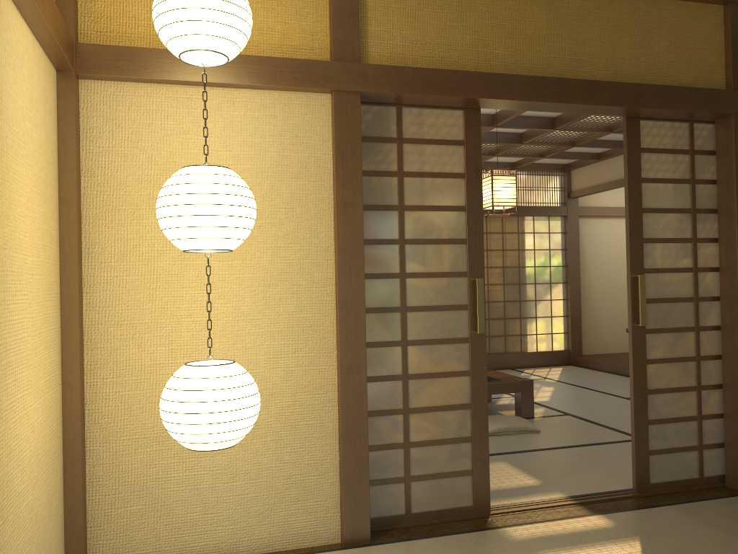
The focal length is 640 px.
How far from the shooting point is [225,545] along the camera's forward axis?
302 cm

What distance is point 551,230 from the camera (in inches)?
376

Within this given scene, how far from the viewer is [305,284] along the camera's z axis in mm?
3138

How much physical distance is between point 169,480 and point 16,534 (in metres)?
0.96

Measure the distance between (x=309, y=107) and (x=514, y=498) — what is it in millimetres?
2481

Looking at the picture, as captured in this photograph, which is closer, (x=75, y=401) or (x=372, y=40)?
(x=75, y=401)

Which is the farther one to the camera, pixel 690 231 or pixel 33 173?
pixel 690 231

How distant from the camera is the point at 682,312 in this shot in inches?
153

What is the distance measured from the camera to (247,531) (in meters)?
3.05

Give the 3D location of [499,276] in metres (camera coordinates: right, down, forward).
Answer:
(1.90, -0.01, 9.30)

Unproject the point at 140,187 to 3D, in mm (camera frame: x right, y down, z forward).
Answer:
(-1050, -413, 2943)

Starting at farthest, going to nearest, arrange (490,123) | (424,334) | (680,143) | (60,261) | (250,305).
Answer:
(490,123) → (680,143) → (424,334) → (250,305) → (60,261)

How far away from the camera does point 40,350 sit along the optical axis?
2.39 metres

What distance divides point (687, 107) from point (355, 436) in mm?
2640

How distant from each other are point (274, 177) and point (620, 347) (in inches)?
320

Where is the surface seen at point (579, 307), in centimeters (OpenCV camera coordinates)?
(315, 46, 954)

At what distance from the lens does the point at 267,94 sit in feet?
10.2

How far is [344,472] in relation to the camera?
3.12 m

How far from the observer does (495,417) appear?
5.57 metres

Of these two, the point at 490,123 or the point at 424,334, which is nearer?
the point at 424,334

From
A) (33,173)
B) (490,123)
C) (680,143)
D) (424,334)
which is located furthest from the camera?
(490,123)

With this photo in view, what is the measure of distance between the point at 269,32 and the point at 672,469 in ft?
11.1

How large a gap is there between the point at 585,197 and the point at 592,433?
5300 mm
